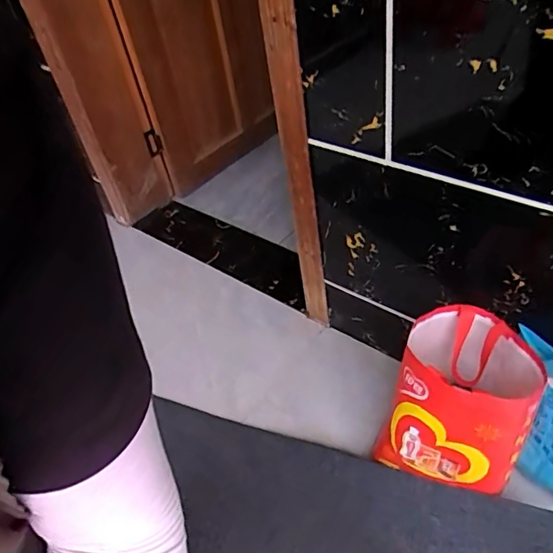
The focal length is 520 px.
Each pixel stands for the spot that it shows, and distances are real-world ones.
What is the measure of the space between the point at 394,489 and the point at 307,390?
33.4cm

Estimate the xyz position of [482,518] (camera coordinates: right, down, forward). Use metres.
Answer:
(0.386, 0.453, 0.966)

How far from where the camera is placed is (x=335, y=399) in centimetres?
127.2

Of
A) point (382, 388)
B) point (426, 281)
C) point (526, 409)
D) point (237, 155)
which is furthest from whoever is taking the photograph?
point (237, 155)

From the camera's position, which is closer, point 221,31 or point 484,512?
point 484,512

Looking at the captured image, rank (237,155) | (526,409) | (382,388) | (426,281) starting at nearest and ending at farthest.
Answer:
(526,409)
(426,281)
(382,388)
(237,155)

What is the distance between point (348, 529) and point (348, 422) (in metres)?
0.244

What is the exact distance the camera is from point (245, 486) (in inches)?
45.41

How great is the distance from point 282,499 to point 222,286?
72.3 cm

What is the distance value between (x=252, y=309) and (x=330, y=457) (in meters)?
0.547

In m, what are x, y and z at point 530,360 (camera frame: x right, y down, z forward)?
(0.457, 0.152, 0.931)

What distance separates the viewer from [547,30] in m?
0.682

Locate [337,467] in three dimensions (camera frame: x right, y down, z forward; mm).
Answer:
(132, 416, 1128)

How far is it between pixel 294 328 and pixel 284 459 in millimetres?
397

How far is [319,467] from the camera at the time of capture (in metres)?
1.144

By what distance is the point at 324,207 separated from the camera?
116.1 centimetres

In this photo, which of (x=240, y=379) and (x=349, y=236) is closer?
(x=349, y=236)

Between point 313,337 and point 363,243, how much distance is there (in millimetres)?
376

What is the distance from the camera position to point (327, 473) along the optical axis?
1.126m

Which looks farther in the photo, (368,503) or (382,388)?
(382,388)

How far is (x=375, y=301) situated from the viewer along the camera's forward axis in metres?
1.248

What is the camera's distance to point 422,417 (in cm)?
95.0

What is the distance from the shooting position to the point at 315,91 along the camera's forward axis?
37.61 inches
